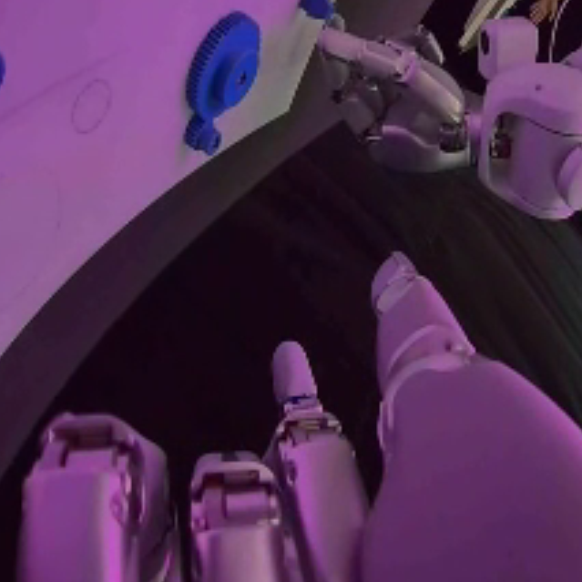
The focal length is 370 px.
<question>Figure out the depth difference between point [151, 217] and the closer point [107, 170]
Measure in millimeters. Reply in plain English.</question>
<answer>Depth difference is 91 mm.</answer>
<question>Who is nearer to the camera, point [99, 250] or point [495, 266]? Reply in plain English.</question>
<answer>Point [99, 250], I think.</answer>
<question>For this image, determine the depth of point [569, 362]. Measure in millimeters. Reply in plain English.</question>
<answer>About 1251 mm from the camera.</answer>
